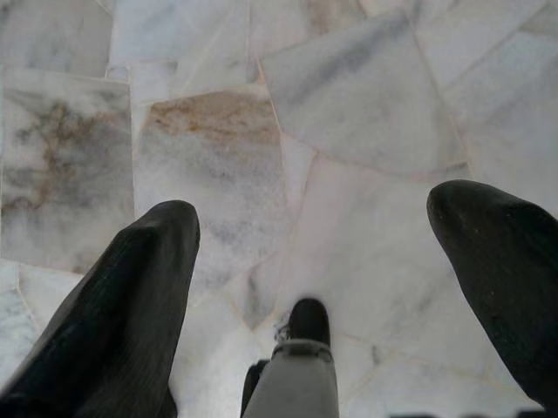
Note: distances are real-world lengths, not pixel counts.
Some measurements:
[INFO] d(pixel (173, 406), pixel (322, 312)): 33 cm
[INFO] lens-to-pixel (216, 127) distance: 71 cm
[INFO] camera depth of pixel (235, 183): 69 cm
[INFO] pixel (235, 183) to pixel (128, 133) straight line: 26 cm
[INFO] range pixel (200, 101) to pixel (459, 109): 51 cm
